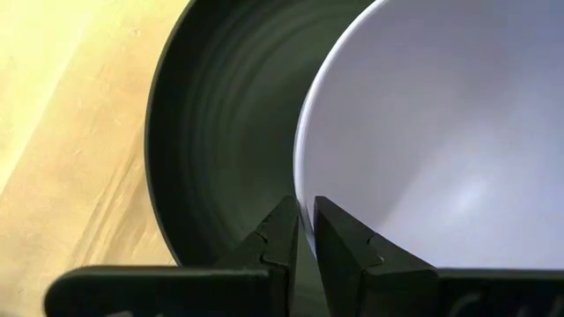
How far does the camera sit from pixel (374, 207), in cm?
13.3 cm.
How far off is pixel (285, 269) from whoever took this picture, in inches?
2.4 in.
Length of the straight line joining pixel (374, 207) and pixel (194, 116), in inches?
4.2 in.
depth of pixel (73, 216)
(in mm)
164 mm.
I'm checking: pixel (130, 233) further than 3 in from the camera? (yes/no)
Yes.
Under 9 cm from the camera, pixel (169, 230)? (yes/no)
No.
